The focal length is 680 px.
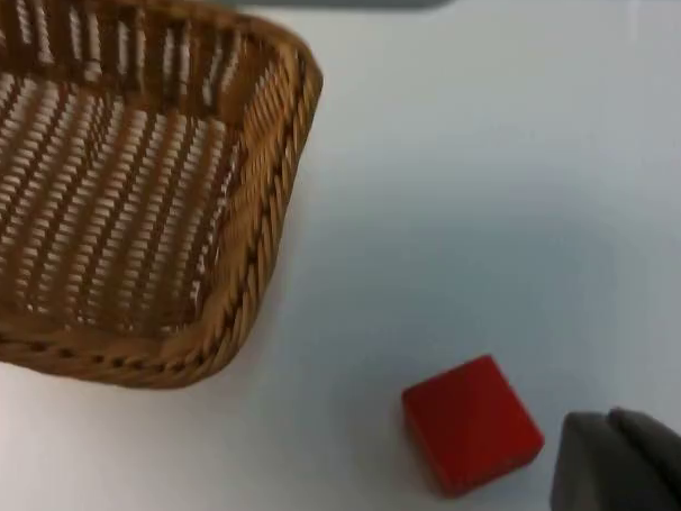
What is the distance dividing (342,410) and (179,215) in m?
0.17

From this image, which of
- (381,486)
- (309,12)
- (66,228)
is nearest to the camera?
(381,486)

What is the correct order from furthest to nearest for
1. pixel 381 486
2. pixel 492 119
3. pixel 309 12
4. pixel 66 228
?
pixel 309 12 > pixel 492 119 > pixel 66 228 > pixel 381 486

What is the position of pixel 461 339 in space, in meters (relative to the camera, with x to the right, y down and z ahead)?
(0.073, 0.051, 0.410)

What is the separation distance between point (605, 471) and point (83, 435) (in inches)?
14.37

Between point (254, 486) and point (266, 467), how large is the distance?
1.2 cm

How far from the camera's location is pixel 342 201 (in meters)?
0.49

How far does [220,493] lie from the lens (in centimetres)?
37.1

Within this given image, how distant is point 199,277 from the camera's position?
1.380 feet

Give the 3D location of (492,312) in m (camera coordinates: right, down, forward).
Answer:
(0.094, 0.035, 0.420)

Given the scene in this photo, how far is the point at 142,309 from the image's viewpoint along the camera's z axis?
41.1 cm

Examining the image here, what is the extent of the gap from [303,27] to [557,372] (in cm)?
38.0

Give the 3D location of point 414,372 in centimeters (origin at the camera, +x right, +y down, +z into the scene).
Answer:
(4.3, 6.9, 40.1)

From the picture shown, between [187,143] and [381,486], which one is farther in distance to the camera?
[187,143]

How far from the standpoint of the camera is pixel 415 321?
0.42 m

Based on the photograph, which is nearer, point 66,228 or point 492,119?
point 66,228

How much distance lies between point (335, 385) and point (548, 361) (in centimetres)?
12.5

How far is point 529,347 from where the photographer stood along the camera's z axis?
403 mm

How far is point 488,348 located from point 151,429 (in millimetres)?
203

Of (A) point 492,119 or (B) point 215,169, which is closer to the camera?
(B) point 215,169

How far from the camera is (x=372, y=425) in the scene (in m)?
0.38

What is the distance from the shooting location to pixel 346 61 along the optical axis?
582mm

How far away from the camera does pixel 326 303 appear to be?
43.6 centimetres
